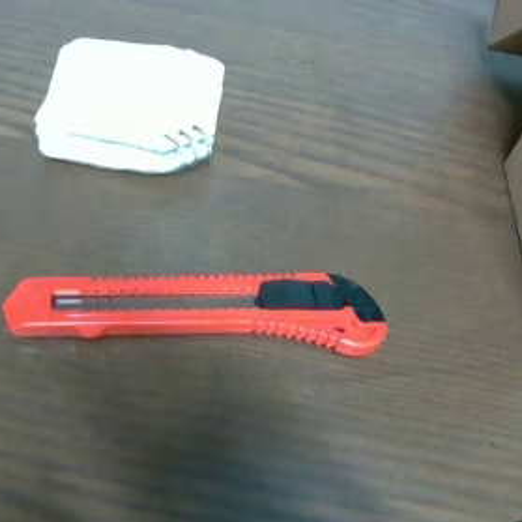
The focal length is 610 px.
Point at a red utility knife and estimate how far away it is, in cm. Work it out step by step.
Position in the image: (311, 307)
Opposite edges: (12, 295), (382, 316)
Apparent size = √((382 − 12)² + (316 − 295)²) = 371 px
Physical size ≈ 14.3 cm
Depth = focal length × physical size / apparent size = 610 × 14.3 / 371 = 23.5 cm
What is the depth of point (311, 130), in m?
0.322
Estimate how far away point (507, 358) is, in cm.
25.4
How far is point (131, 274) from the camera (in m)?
0.251
